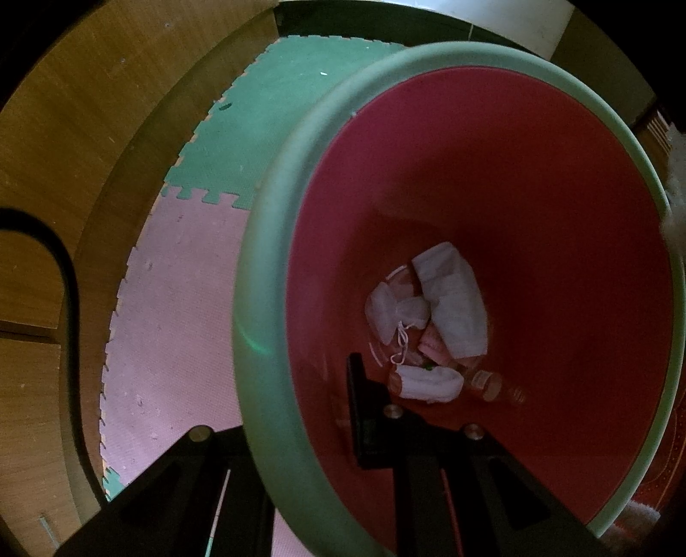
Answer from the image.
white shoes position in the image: Can't see any white shoes.
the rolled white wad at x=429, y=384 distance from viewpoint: 177 millimeters.
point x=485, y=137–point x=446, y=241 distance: 98 millimeters.
